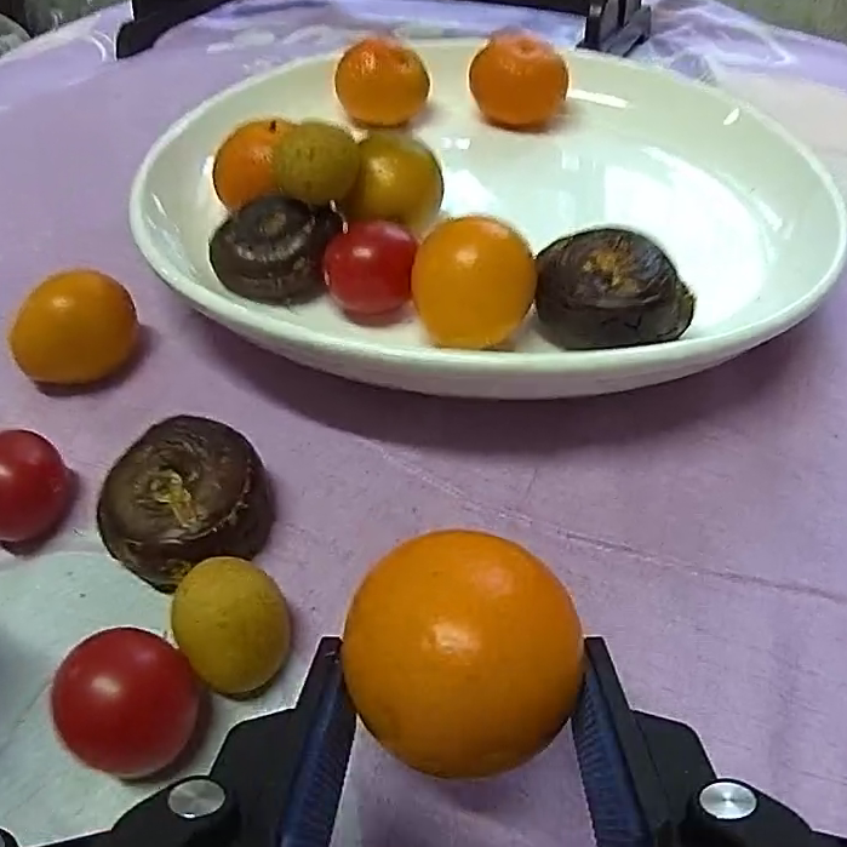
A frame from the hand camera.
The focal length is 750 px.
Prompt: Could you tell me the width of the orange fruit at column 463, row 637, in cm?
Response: 3.6 cm.

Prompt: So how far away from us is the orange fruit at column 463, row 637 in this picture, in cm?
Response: 10.1 cm.

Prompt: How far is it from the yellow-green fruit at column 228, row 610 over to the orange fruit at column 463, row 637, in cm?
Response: 6.2 cm.

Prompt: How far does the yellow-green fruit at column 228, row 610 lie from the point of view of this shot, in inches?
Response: 5.6 in.

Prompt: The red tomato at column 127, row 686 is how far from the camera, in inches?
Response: 5.0 in.

